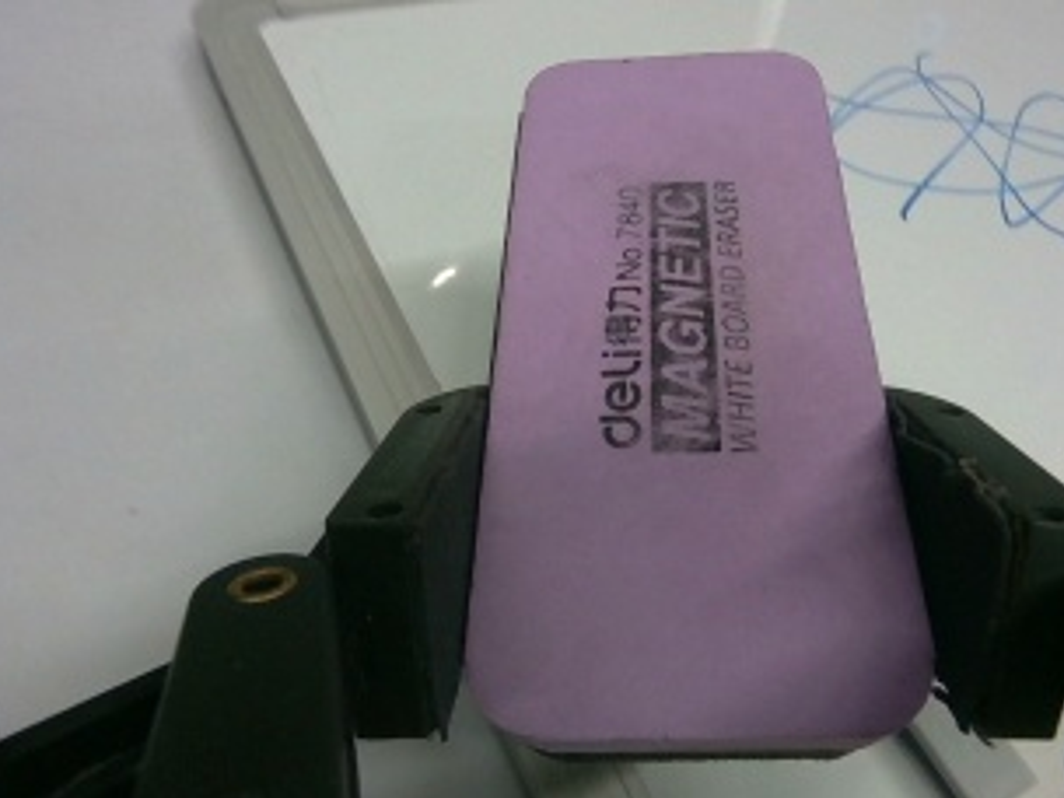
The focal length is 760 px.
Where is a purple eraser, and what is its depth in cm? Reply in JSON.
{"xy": [698, 621], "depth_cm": 7.9}
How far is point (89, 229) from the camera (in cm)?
18.6
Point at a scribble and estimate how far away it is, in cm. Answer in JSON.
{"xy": [1013, 162], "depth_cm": 25.5}
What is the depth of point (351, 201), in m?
0.19
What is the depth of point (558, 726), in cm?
7.5
